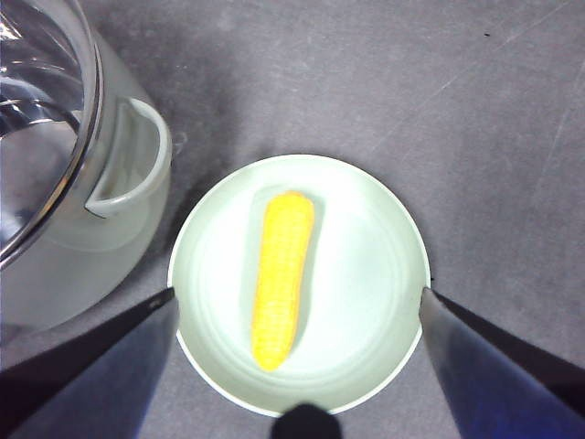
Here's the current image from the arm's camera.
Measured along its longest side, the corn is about 0.134 meters.
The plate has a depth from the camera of 0.337 meters.
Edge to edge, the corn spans 0.034 meters.
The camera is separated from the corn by 0.304 meters.
